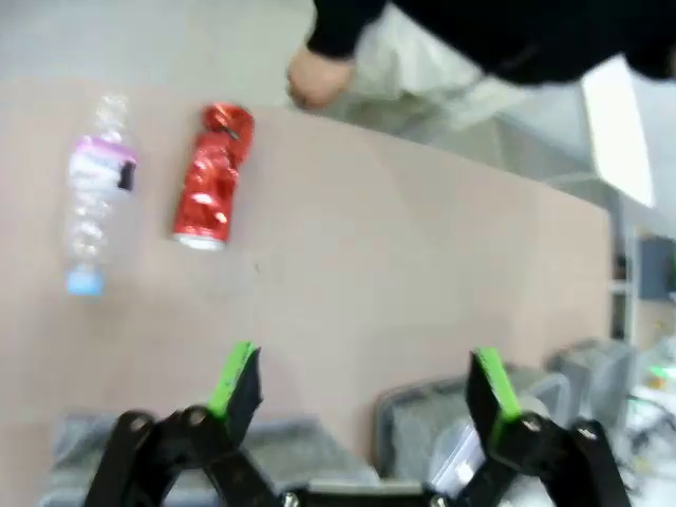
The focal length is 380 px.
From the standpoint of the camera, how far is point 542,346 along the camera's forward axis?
2.075 ft

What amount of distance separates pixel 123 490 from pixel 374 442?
415 mm

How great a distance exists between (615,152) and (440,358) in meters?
0.969

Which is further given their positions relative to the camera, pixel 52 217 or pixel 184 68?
pixel 184 68

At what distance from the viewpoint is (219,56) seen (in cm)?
107.6

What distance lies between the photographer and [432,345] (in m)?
0.487

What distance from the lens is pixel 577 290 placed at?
709mm

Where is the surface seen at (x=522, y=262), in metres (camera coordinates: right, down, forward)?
(0.311, 0.006, 0.595)

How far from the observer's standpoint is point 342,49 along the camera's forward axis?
45.7cm

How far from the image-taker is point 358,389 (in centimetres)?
42.8

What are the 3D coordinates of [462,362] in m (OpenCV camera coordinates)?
(0.178, 0.148, 0.515)

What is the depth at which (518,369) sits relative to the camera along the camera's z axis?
0.514 meters

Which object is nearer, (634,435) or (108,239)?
(108,239)

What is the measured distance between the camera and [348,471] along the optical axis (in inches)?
11.10

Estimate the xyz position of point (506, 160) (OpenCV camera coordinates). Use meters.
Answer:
(0.924, -0.543, 1.915)

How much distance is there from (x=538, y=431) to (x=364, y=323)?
1.145 feet

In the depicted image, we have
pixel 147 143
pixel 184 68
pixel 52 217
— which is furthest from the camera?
pixel 184 68

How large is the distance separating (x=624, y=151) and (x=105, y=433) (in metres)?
1.472

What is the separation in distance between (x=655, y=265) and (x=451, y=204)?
1.530 m

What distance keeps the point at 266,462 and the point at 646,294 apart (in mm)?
1792

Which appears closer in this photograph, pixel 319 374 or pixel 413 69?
pixel 319 374

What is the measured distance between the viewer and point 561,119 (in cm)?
187.7

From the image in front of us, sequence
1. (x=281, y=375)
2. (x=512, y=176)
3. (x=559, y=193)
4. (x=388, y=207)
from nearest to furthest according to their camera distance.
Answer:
(x=281, y=375) < (x=388, y=207) < (x=512, y=176) < (x=559, y=193)
